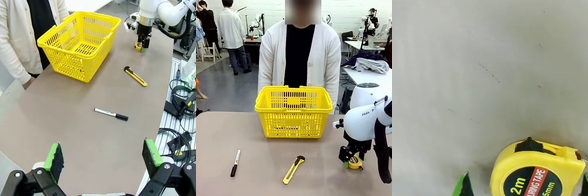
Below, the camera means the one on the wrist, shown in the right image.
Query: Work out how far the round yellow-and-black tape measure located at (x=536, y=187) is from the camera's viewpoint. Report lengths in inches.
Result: Its depth is about 5.0 inches.
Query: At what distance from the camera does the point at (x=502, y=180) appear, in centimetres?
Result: Depth: 13.0 centimetres.
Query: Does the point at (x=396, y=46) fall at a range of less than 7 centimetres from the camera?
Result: no
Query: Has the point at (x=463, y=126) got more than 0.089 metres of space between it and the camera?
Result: yes
